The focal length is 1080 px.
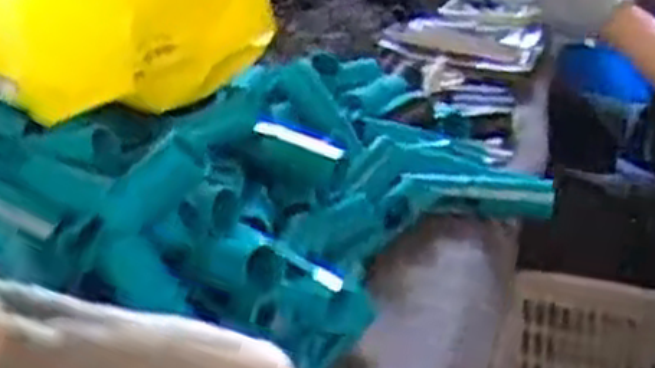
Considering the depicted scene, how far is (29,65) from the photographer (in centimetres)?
69.1

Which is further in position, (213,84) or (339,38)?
(339,38)

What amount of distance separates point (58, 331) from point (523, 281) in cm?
106.7

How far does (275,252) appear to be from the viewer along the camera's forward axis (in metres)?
0.626

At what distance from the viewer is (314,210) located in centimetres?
75.5

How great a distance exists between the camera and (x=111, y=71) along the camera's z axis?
0.697 m

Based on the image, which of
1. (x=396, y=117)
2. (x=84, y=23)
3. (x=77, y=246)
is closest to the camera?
(x=77, y=246)

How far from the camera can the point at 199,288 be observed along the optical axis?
61.2 cm

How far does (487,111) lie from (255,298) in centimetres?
54.7

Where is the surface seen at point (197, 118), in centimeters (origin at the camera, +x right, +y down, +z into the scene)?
(-9.1, -4.6, 76.2)

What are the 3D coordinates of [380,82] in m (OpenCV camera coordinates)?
(0.051, -0.097, 1.032)

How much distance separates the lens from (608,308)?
4.425ft

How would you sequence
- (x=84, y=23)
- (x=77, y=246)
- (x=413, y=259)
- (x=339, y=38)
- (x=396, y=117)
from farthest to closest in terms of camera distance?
(x=339, y=38) → (x=396, y=117) → (x=413, y=259) → (x=84, y=23) → (x=77, y=246)

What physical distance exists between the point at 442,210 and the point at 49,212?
31.4 cm

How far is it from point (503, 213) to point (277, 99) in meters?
0.203

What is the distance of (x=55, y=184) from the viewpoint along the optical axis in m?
0.654

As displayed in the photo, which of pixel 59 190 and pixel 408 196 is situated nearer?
pixel 59 190

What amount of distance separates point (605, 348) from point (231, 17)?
82.1 centimetres

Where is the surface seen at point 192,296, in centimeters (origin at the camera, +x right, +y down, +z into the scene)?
(-7.5, 6.2, 60.9)

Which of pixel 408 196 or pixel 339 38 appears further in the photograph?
pixel 339 38

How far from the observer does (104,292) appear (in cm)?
61.0

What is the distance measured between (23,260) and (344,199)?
24.3cm

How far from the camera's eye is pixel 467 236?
827mm
